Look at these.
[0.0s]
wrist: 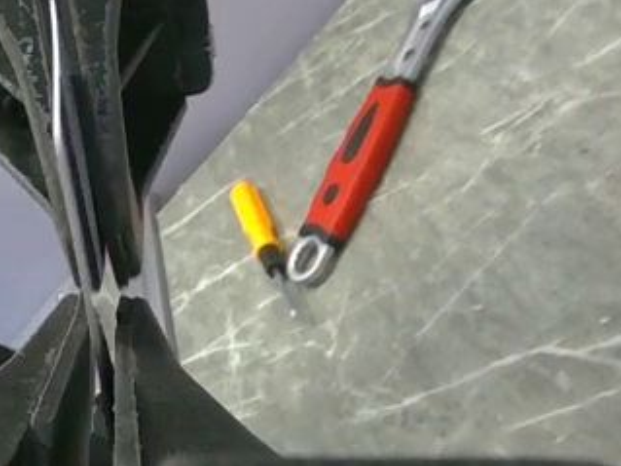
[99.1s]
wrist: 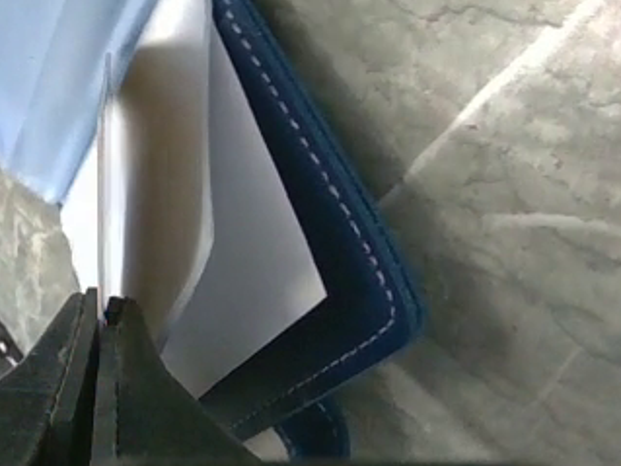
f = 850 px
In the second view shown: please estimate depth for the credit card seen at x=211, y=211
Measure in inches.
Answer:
5.8 in.
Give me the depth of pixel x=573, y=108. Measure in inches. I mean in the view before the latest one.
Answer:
16.9 in.
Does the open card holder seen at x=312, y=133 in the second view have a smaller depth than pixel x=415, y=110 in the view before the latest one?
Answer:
Yes.
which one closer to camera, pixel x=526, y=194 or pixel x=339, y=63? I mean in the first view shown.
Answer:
Pixel x=526, y=194.
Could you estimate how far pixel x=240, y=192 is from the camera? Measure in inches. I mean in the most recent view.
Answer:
5.6 in.
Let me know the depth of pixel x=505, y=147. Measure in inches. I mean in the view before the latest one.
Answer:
17.7 in.
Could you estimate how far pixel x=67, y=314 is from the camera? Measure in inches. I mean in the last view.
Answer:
5.0 in.
